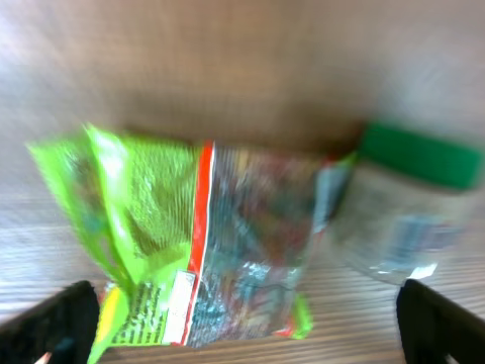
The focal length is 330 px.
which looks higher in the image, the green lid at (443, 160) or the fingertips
The green lid at (443, 160).
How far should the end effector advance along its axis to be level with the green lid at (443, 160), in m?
About 0.077m.
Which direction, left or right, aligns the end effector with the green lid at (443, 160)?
Right.
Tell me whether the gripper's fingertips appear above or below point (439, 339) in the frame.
Above.
